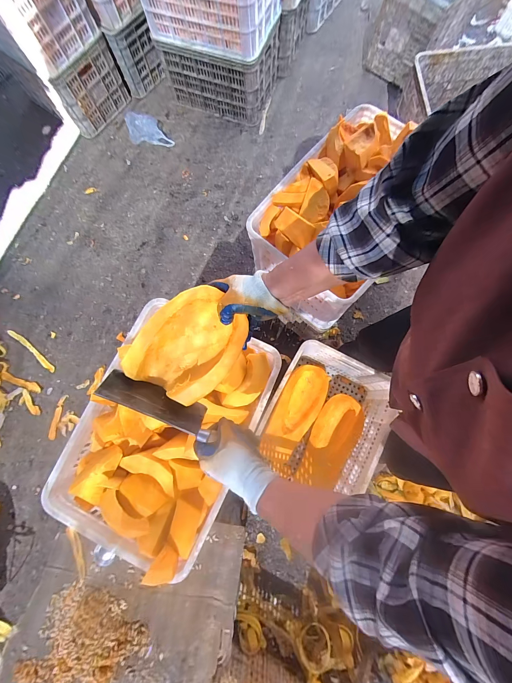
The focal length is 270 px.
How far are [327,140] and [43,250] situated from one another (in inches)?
54.63

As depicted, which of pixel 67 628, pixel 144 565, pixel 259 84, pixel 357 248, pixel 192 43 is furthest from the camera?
pixel 259 84

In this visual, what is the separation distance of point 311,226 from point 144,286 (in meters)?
0.895

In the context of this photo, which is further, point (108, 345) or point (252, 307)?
point (108, 345)

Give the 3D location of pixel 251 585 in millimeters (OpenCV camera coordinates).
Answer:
(-16, 920, 1029)

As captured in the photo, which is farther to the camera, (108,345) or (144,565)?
(108,345)

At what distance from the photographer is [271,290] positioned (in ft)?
1.256

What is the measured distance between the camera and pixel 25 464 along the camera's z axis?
1.166m

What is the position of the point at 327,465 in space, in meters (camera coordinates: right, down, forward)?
(0.276, 0.476, 1.046)

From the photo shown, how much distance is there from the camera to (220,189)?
1.417m

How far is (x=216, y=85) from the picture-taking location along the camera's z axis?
1350mm

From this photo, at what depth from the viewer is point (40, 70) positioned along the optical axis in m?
1.159

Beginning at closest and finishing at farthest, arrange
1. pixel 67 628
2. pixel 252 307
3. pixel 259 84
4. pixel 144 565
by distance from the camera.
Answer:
pixel 252 307
pixel 144 565
pixel 67 628
pixel 259 84

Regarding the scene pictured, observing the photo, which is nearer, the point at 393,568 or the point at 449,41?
the point at 393,568

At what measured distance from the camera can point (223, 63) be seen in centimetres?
129.5

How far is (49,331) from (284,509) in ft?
4.546

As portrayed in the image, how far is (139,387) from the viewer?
459 millimetres

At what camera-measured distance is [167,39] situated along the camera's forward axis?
1.202 metres

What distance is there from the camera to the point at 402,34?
4.624 feet

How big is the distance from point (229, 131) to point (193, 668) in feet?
7.147

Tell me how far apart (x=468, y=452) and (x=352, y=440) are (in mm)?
944

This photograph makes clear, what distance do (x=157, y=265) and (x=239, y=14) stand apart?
114.9 cm

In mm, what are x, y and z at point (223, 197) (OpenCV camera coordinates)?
(-166, -740, 1405)
